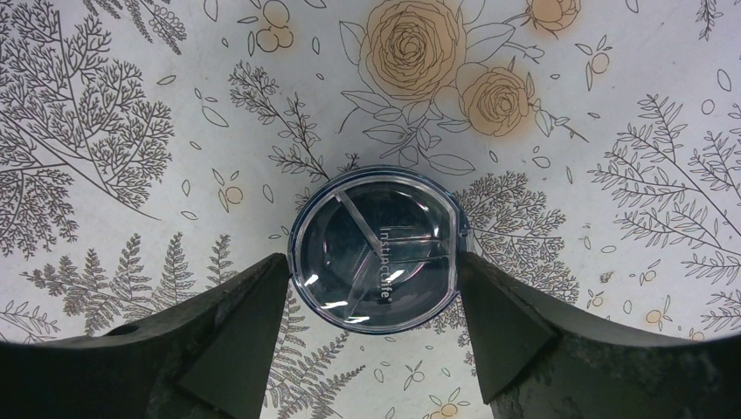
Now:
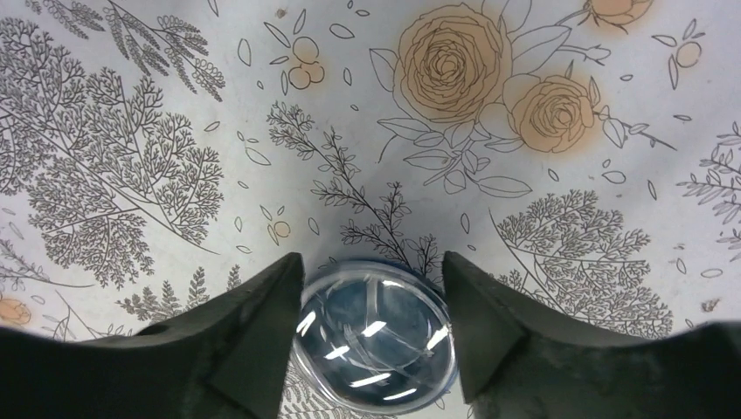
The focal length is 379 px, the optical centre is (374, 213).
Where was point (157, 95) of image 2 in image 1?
[104, 38]
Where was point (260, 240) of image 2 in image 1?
[209, 206]
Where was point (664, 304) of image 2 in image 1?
[573, 276]
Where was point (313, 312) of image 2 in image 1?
hidden
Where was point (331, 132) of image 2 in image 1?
[295, 98]
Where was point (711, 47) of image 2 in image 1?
[616, 59]
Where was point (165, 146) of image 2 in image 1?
[108, 96]
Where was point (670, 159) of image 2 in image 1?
[584, 149]
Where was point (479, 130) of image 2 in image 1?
[433, 110]
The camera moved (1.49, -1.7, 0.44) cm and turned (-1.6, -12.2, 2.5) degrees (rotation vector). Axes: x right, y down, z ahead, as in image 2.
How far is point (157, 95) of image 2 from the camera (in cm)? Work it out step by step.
Same point in image 1: (104, 38)
Lens distortion: small
Corrected for the turn = (104, 38) rotated by (1.6, 12.2, -2.5) degrees = (202, 55)
Disparity in x = 202 − 157 = 45 px
Pixels from centre = 202 − 374 = -172 px
Depth = (focal length × move right − pixels from centre × move ahead) / disparity = (379 × 1.49 − (-172) × 0.44) / 45 = (564.71 − (-75.68)) / 45 = 640.39 / 45 = 14.2 cm
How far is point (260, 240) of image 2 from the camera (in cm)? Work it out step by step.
Same point in image 1: (209, 206)
Lens distortion: small
Corrected for the turn = (209, 206) rotated by (1.6, 12.2, -2.5) degrees = (298, 201)
Disparity in y = 201 − 240 = -39 px
Pixels from centre = 201 − 213 = -12 px
Depth = (focal length × move down − pixels from centre × move ahead) / disparity = (379 × (-1.7) − (-12) × 0.44) / (-39) = (-644.3 − (-5.28)) / (-39) = -639.02 / (-39) = 16.4 cm
